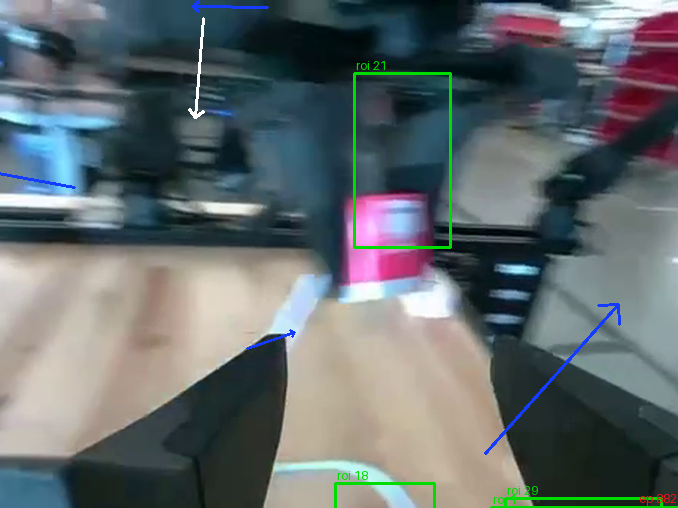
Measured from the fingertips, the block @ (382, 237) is 0.074 metres away.
